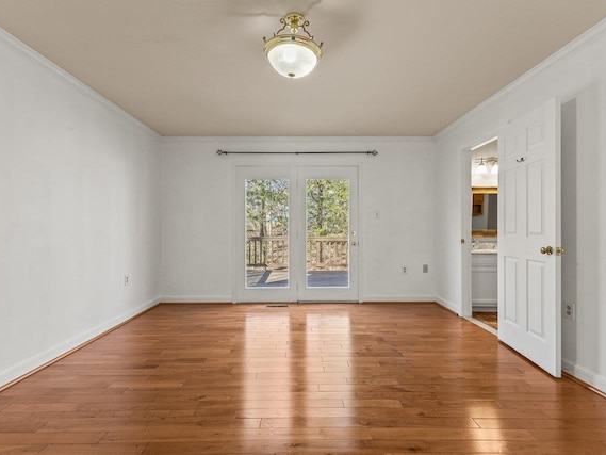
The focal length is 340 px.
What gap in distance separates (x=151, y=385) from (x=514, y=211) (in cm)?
335

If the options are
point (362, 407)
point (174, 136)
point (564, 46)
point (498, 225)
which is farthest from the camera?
point (174, 136)

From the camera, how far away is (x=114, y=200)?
3894mm

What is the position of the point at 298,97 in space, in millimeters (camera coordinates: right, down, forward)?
(-47, -1353, 3576)

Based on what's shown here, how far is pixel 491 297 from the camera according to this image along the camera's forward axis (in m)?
4.77

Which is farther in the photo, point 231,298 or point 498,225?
point 231,298

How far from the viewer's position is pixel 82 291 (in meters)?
3.30

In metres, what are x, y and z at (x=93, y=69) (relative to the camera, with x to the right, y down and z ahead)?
(-1.82, -1.37, 2.94)

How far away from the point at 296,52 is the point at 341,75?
0.81 meters

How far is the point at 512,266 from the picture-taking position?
320 centimetres

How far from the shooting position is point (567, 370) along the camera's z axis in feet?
8.95

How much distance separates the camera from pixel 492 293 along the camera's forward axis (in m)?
4.78

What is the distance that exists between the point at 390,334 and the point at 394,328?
0.72ft

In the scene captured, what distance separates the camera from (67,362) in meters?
2.84

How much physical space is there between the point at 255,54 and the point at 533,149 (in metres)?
2.41

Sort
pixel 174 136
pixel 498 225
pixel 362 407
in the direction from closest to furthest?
pixel 362 407 → pixel 498 225 → pixel 174 136

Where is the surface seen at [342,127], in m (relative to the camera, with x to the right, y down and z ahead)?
(0.53, -1.35, 4.65)

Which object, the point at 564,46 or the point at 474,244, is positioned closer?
the point at 564,46

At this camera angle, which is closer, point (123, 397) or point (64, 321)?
point (123, 397)

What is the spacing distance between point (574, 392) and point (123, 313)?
435 cm

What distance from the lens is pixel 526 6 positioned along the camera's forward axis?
2.15m

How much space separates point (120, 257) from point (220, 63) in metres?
2.56

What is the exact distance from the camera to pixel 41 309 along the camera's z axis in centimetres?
274
